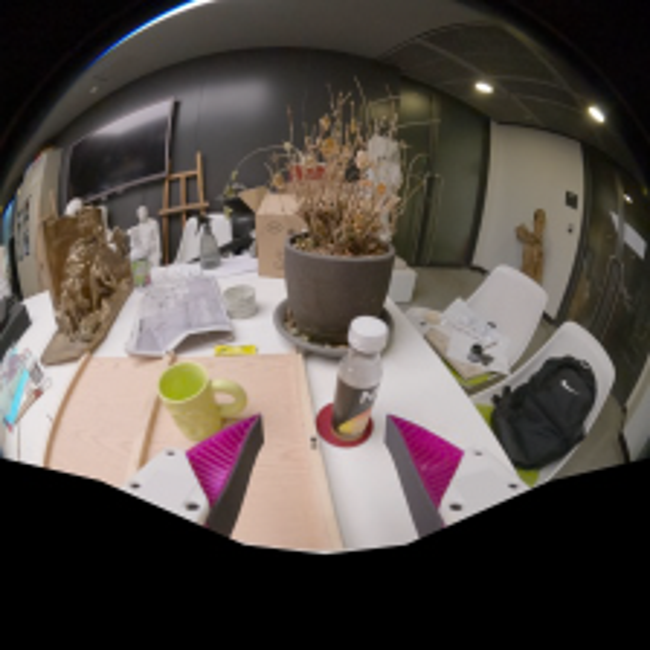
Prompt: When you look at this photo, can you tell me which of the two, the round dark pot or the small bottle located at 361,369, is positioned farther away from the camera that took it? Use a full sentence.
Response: Of the round dark pot and the small bottle located at 361,369, the one sitting further away is the round dark pot.

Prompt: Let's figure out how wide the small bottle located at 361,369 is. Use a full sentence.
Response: From the image, the width of the small bottle located at 361,369 is estimated at 0.044 m.

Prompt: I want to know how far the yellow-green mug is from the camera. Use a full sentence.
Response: From the viewpoint of this photo, the yellow-green mug is 0.341 m away.

